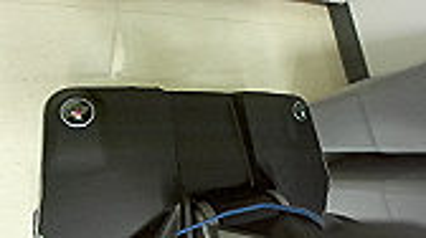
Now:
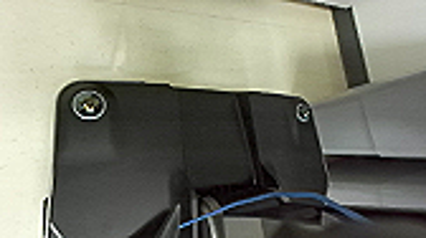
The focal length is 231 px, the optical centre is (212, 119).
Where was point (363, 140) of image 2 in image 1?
[364, 137]
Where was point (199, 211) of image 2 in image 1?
[193, 218]
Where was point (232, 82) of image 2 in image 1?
[228, 83]
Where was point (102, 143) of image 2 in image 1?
[92, 150]
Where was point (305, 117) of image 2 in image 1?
[303, 116]
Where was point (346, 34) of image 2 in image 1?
[343, 29]
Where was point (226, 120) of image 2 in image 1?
[221, 122]
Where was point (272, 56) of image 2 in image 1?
[269, 56]
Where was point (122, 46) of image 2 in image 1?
[116, 52]
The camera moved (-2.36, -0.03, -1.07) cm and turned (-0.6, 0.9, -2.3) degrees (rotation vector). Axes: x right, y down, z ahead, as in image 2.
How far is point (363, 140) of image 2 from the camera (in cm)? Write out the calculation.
In image 1: (364, 137)
Lens distortion: small
Without the rotation = (364, 137) rotated by (0.6, -0.9, 2.3) degrees = (358, 140)
Parallax in x = 358 − 363 = -5 px, too small to triangulate
Depth ≈ 74.2 cm
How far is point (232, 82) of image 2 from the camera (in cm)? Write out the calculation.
In image 1: (228, 83)
Lens distortion: small
Without the rotation = (228, 83) rotated by (0.6, -0.9, 2.3) degrees = (226, 81)
Parallax in x = 226 − 232 = -6 px, too small to triangulate
Depth ≈ 92.5 cm
